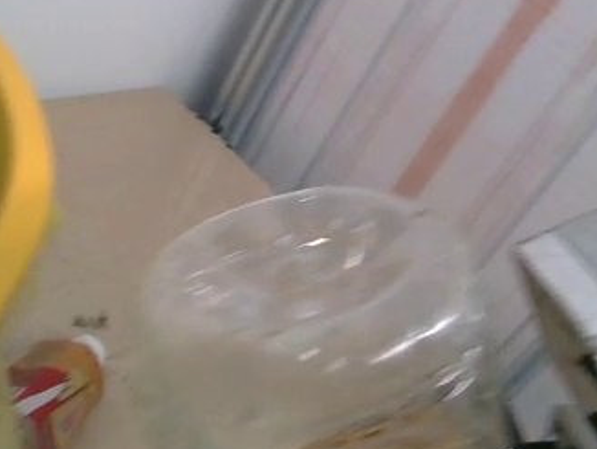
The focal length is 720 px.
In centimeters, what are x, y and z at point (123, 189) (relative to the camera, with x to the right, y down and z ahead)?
(-17.5, -3.6, 72.2)

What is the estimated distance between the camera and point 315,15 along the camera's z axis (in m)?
0.845

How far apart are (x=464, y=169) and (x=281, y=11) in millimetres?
294

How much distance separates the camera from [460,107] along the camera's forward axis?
0.772 metres

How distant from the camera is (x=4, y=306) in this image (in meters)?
0.183

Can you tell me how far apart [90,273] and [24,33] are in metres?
0.257

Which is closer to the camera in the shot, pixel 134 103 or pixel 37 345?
pixel 37 345

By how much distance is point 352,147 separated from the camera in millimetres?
860

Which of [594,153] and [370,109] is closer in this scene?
[594,153]

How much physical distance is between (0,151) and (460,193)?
2.074 ft

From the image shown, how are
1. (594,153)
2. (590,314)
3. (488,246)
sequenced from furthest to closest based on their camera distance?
(488,246), (594,153), (590,314)

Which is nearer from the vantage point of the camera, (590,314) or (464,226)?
(590,314)

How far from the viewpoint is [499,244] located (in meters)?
0.784

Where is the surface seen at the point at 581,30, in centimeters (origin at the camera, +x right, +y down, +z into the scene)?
(28.0, -19.1, 68.2)

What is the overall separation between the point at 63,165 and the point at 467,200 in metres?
0.430

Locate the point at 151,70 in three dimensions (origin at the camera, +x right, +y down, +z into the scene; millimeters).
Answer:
(-183, -191, 876)

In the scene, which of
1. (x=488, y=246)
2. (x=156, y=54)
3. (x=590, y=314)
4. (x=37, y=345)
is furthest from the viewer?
(x=156, y=54)

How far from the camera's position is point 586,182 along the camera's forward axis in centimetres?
71.5

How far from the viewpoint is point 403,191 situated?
0.834 metres

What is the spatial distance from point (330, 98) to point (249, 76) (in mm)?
121

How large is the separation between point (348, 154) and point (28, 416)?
1.740ft

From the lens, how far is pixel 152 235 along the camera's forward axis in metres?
0.694

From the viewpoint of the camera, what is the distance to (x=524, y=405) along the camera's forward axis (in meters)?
0.811
